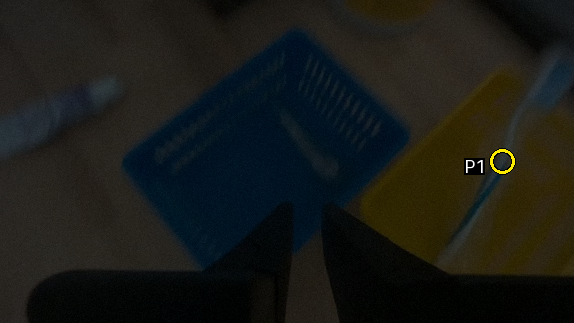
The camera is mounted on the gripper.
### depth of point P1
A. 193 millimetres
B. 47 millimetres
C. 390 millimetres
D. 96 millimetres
A.

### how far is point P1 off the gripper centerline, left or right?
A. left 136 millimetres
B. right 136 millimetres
B.

